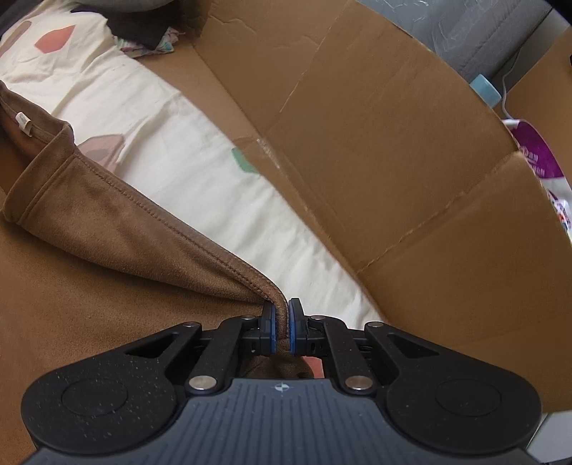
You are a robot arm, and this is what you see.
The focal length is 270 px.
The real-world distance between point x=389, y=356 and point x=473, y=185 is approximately 14 cm.
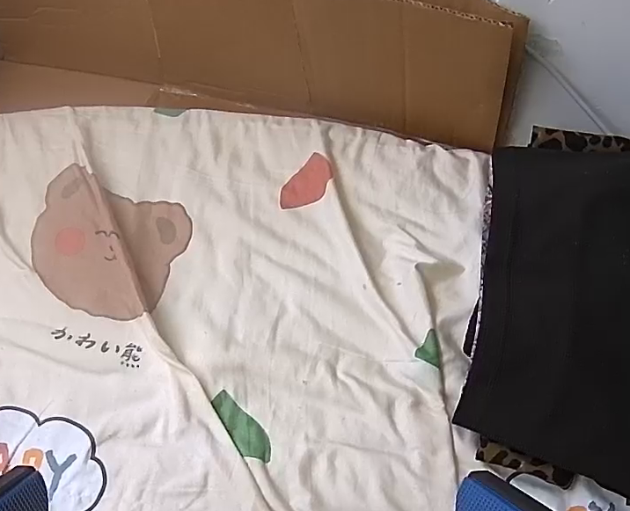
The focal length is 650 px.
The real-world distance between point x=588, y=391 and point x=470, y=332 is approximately 12 cm.
